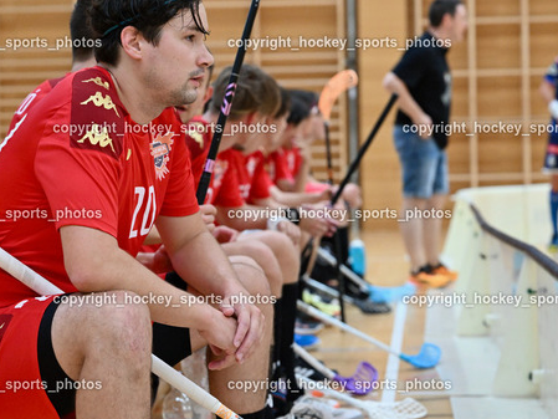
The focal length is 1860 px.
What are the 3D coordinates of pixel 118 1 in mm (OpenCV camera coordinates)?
(-308, -398, 3567)

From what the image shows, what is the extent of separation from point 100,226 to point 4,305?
30cm

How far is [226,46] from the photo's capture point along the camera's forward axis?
64.3 ft

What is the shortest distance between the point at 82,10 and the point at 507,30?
14603 mm

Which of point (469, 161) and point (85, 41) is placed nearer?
point (85, 41)

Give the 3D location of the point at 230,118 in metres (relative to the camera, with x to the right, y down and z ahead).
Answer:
(-0.16, -0.30, 6.07)

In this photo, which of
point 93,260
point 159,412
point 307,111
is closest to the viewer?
point 93,260

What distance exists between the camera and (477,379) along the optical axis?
6883mm

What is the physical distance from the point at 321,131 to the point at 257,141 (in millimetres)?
5310

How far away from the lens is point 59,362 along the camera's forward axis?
3.04 meters

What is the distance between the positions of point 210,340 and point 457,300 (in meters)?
6.50

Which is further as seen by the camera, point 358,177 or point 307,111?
point 358,177

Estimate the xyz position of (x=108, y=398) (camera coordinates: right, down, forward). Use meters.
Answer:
(-0.27, 0.30, 2.93)

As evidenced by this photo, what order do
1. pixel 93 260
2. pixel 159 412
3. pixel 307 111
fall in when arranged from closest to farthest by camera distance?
pixel 93 260
pixel 159 412
pixel 307 111

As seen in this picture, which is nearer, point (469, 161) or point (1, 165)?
point (1, 165)

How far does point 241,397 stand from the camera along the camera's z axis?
3955 millimetres

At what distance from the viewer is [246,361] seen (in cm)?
395

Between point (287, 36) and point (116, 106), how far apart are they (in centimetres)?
1616

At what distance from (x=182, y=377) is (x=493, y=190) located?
40.7 ft

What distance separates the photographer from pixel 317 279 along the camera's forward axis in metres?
10.8

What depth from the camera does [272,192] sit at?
911 centimetres

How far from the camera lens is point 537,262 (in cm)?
597

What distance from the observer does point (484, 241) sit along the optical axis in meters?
9.02
